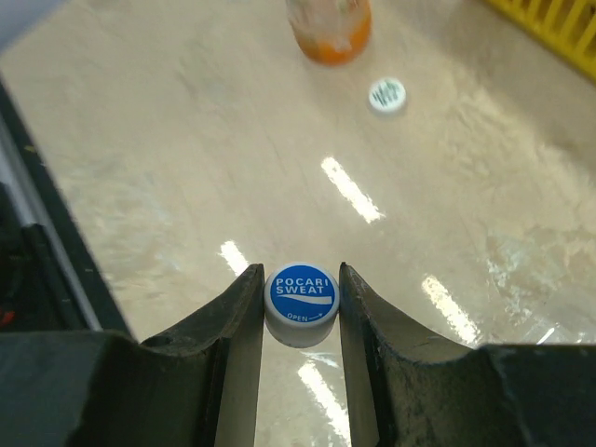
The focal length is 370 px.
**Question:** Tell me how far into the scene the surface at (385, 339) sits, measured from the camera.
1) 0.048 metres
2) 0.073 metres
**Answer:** 2) 0.073 metres

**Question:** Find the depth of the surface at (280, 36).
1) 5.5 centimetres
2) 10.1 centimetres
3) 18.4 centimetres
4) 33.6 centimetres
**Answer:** 4) 33.6 centimetres

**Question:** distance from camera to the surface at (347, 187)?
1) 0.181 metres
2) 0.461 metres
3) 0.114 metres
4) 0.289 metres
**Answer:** 4) 0.289 metres

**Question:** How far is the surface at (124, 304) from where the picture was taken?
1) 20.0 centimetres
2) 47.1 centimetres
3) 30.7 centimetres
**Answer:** 3) 30.7 centimetres

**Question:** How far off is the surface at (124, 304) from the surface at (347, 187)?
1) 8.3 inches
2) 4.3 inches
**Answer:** 1) 8.3 inches

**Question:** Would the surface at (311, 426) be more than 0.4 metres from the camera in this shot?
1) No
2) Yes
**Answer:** 1) No

